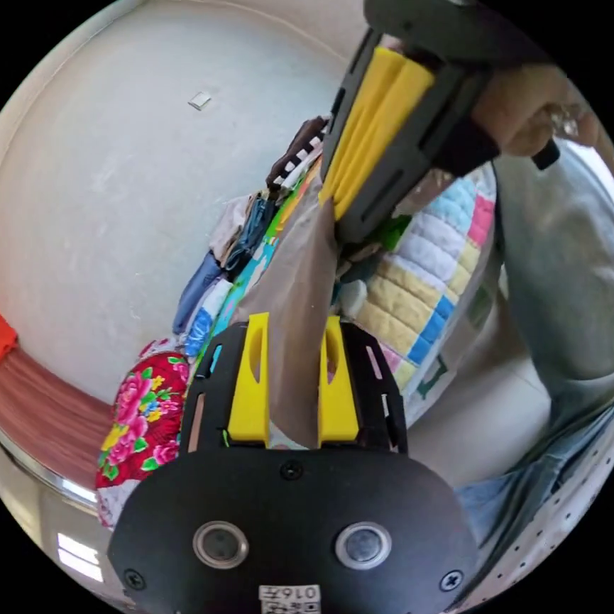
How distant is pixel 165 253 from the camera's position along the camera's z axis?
96.2cm

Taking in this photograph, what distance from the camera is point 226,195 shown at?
0.999 metres

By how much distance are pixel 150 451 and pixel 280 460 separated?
2.499 feet

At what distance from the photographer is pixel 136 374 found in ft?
2.561

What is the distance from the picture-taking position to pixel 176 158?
793 millimetres

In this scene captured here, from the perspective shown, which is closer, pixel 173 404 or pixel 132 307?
pixel 173 404

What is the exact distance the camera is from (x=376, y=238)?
20.1 cm

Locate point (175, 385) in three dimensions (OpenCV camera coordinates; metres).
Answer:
(-0.572, 0.342, 0.719)

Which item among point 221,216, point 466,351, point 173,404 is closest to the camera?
point 466,351

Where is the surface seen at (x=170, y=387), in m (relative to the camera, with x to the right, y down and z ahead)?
(-0.591, 0.347, 0.698)

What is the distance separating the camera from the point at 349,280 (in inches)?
8.76

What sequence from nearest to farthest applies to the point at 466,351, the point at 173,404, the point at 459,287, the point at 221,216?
the point at 459,287
the point at 466,351
the point at 173,404
the point at 221,216

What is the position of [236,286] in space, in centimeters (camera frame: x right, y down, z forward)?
(-28.4, -8.5, 77.7)

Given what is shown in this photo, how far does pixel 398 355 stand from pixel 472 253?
0.539ft

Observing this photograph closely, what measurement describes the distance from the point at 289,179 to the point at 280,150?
1.831 feet

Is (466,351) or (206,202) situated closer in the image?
(466,351)

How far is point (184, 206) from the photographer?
925mm

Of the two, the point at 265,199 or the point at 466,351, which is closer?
the point at 466,351

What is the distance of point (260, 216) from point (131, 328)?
109.2 centimetres

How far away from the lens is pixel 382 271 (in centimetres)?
19.9

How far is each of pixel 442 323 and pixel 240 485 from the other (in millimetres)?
237

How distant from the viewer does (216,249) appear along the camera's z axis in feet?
2.744

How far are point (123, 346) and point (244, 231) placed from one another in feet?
3.815
